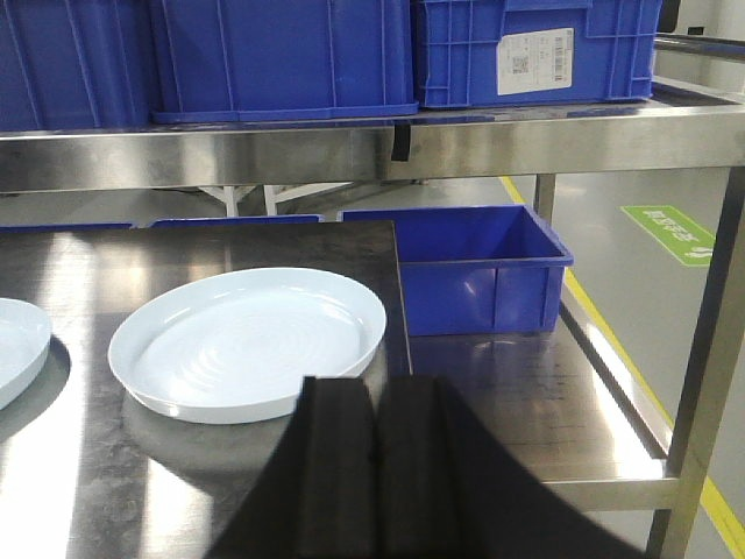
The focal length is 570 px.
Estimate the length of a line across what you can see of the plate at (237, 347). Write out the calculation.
Real span ≈ 17.5 cm
Edge pixels: (111, 370), (384, 321)
Apparent span = √((384 − 111)² + (370 − 321)²) = 277 px
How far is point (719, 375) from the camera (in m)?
0.716
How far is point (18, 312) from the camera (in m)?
0.433
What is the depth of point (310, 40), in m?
0.731
